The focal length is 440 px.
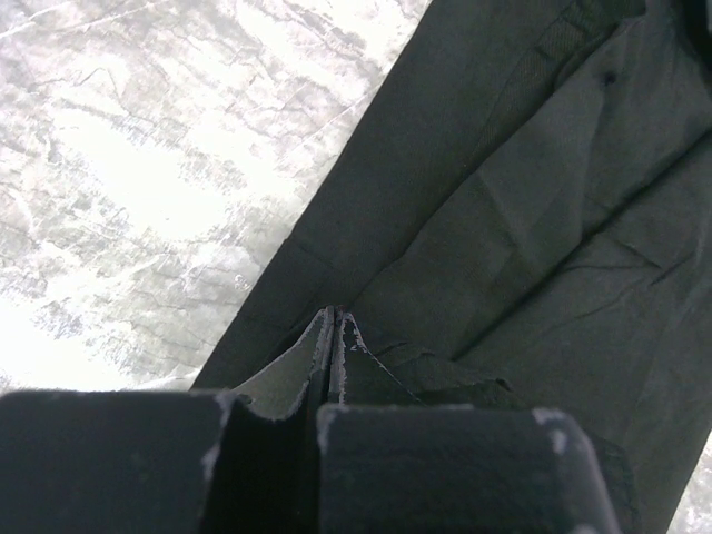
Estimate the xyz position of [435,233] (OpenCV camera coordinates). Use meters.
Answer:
(0.037, -0.017, 0.197)

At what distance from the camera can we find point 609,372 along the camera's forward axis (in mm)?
223

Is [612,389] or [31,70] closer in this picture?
[31,70]

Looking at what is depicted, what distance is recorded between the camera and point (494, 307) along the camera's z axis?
0.682ft

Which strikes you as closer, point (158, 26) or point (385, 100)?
point (158, 26)

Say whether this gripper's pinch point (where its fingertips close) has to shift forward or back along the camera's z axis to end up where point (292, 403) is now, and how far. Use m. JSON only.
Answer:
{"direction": "back", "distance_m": 0.076}

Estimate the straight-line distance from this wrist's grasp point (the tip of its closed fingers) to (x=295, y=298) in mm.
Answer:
40

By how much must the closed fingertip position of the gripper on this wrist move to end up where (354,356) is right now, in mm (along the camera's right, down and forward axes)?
(6, 2, -48)

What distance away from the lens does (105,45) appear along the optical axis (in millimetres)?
161

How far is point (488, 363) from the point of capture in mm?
203

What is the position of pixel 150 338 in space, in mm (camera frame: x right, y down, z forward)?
(-80, 27, 170)

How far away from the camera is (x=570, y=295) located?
211 mm

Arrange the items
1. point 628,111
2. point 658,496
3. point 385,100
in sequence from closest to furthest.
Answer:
point 385,100, point 628,111, point 658,496

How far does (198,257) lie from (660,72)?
248 millimetres

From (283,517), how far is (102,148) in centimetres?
15.5

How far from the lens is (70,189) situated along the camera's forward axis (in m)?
0.160

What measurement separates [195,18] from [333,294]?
0.124 meters

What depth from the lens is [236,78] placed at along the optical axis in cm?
17.6

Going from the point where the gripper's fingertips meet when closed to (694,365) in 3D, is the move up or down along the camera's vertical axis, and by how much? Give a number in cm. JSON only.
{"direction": "down", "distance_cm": 3.8}

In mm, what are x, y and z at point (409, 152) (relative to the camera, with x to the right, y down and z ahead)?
(25, -53, 197)

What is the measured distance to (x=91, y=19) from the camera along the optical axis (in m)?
0.160

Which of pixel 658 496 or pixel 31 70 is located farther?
pixel 658 496

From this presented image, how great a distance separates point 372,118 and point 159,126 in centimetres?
8.8

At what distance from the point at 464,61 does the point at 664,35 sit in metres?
0.114

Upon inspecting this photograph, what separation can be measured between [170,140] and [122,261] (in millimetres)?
51

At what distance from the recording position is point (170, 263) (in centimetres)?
17.1

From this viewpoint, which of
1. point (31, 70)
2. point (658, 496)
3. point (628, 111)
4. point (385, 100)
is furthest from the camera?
point (658, 496)
